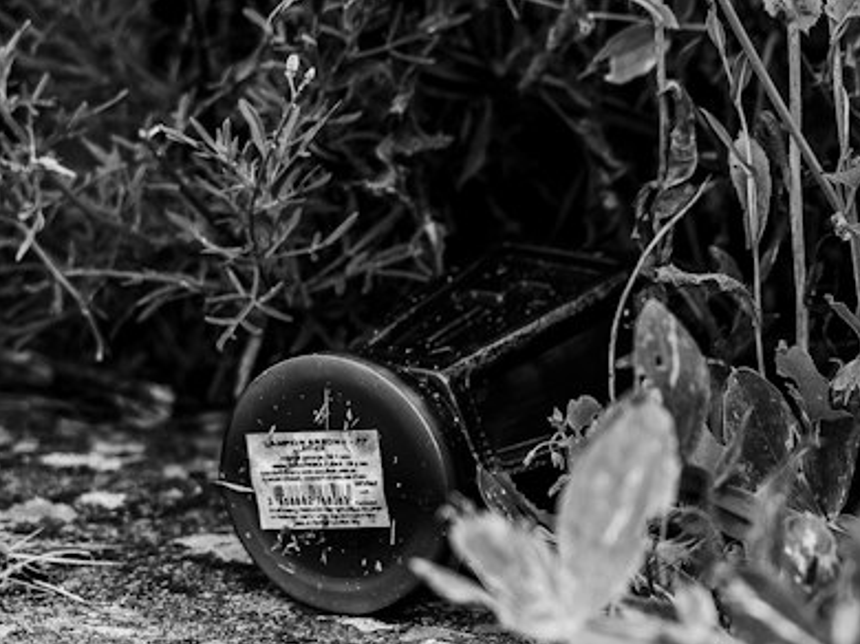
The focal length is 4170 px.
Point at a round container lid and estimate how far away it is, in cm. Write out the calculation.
Position in the image: (338, 481)
Edges: (298, 358), (380, 607)
Size in pixels = √((380 − 298)² + (607 − 358)²) = 262 px
Physical size ≈ 3.8 cm
Depth = focal length × physical size / size in pixels = 4170 × 3.8 / 262 = 60.5 cm
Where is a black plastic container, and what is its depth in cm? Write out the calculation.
Position in the image: (413, 424)
Edges: (245, 550), (616, 276)
Size in pixels = √((616 − 245)² + (550 − 276)²) = 461 px
Physical size ≈ 6.8 cm
Depth = focal length × physical size / size in pixels = 4170 × 6.8 / 461 = 61.5 cm
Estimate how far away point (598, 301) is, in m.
0.646
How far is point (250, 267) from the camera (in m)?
0.657
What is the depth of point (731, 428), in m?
0.583
